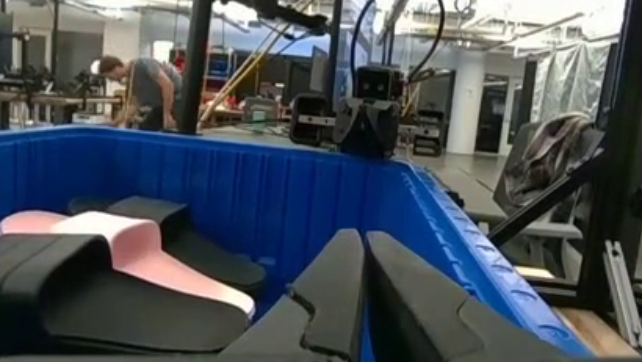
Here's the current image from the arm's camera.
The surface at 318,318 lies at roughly 2.7 inches from the camera.
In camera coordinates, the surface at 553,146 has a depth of 74.1 inches.
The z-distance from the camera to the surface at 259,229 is 25.3 inches.
